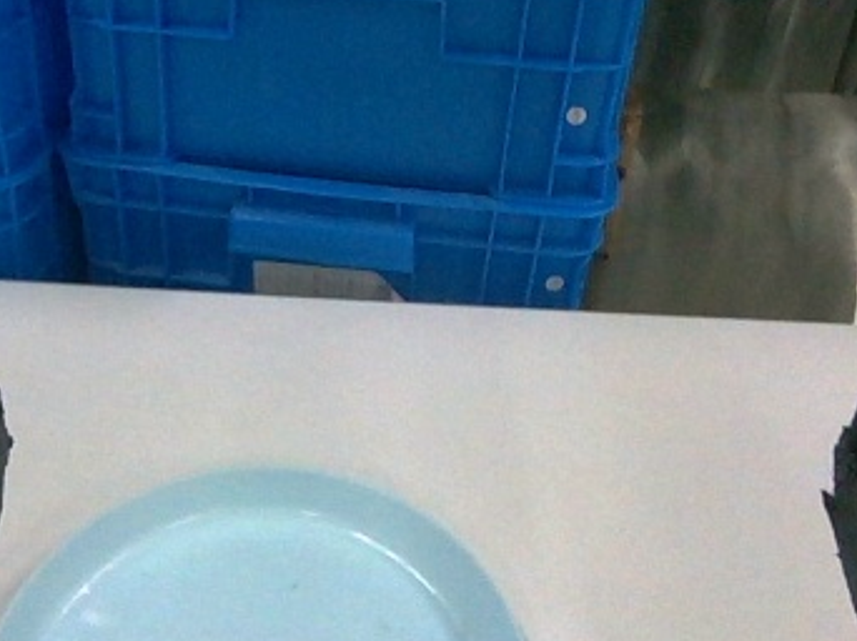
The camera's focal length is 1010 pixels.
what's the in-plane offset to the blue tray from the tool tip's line Left by 36 mm; down by 254 mm.
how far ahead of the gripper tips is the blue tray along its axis Approx. 160 mm.
